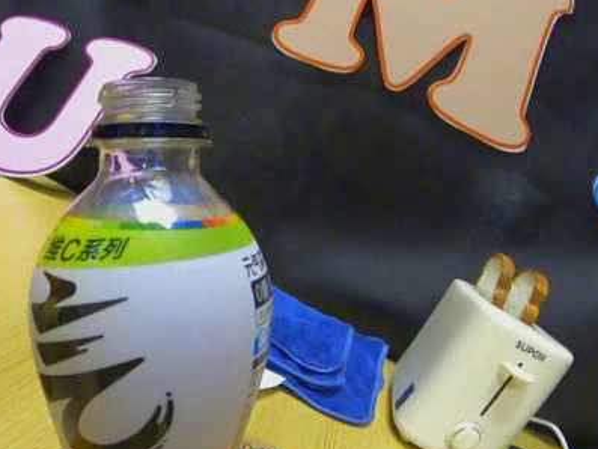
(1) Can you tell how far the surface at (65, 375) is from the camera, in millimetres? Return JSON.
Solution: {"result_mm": 90}
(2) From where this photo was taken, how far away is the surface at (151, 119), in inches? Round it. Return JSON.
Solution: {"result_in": 4}
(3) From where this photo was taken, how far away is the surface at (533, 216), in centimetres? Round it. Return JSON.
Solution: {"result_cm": 72}
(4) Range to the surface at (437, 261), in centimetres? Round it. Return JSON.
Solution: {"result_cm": 75}
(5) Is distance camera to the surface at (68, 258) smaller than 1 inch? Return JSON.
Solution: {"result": false}
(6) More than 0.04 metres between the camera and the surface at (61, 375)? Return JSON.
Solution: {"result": true}
